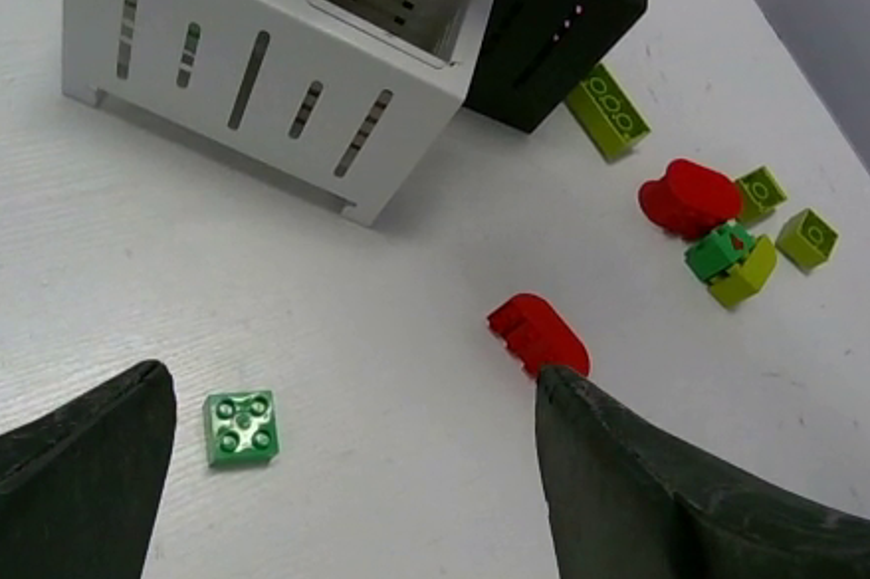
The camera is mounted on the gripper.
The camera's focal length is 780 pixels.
Hey, can you tell me if the small green lego at pixel (240, 427) is narrower than 2 cm?
1. Yes 2. No
Answer:
2.
Getting the red lego at pixel (538, 334) to the small green lego at pixel (240, 427) means moving it which way on screen, right or left?
1. left 2. right
Answer:
1.
Is the small green lego at pixel (240, 427) farther from the camera or closer to it than the yellow-green brick at pixel (607, 112)?
1. closer 2. farther
Answer:
1.
Given that the red lego at pixel (538, 334) won't move, must the red brick at pixel (690, 197) go left or right to reach it?
1. left 2. right
Answer:
1.
